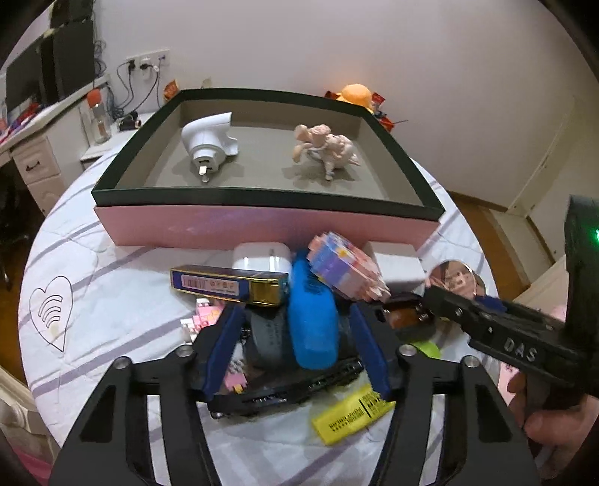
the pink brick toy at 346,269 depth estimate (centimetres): 12.7
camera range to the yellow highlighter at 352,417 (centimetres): 10.4
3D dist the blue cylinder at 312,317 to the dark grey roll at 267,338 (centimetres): 2.8
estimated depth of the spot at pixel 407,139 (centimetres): 122.3
